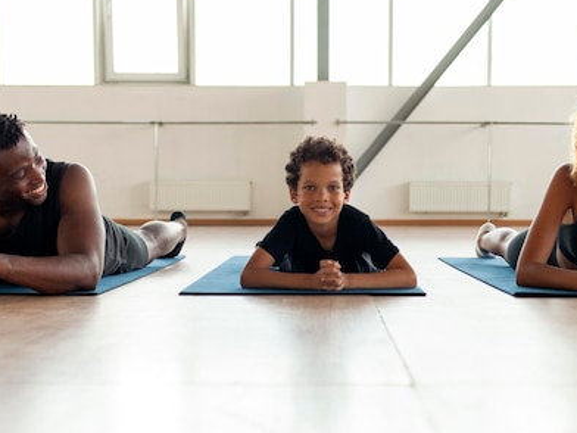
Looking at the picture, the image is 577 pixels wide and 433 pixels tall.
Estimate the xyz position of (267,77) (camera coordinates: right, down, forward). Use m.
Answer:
(-0.20, -1.34, 6.68)

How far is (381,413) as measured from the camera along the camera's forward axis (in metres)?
0.99

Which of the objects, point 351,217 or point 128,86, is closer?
point 351,217

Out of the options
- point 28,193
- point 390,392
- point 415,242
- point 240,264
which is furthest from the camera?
point 415,242

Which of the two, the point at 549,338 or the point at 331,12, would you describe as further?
the point at 331,12

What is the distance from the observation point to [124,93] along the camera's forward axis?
6561 millimetres

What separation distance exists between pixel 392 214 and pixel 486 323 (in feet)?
15.9

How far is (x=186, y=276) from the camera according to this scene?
2768mm

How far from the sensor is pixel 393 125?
20.9ft

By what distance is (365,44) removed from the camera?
6.63 m

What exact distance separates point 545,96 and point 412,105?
129cm

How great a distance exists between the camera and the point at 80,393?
3.57 feet

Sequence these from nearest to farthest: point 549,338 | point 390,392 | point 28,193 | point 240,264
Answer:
1. point 390,392
2. point 549,338
3. point 28,193
4. point 240,264

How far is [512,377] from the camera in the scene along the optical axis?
1.18 m

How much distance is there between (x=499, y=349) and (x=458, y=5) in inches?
227

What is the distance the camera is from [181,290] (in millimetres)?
2282

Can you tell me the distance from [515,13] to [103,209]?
434 centimetres

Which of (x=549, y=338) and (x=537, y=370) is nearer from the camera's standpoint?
(x=537, y=370)

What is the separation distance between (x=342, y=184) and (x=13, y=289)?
109 centimetres

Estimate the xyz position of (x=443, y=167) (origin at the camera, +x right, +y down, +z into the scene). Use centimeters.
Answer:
(146, -46, 649)

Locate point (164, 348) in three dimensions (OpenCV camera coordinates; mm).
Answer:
(-255, 271, 1434)

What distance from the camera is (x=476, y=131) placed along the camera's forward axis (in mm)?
6451

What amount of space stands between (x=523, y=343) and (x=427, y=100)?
5278mm
